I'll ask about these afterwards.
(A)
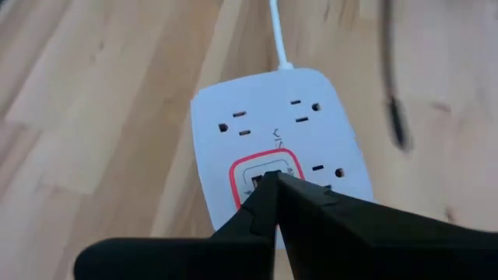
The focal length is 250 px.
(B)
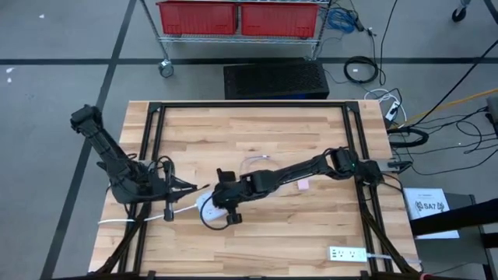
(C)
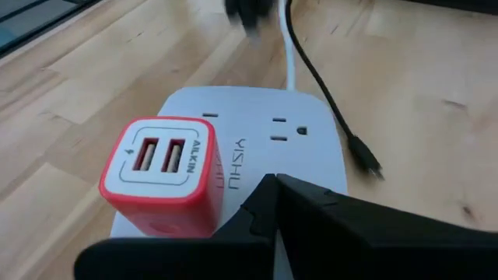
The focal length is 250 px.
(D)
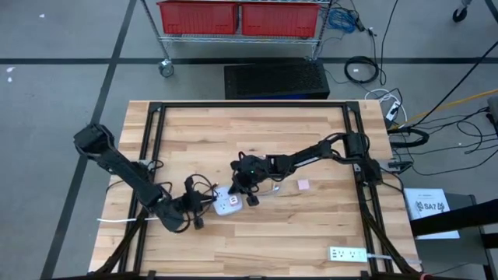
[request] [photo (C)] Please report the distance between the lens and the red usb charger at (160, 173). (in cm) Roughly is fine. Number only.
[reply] 7
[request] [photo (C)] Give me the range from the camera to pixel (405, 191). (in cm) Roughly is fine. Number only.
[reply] 16
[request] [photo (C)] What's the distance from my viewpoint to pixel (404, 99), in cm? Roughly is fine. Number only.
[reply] 20
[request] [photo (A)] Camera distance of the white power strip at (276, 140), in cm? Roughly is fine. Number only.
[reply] 12
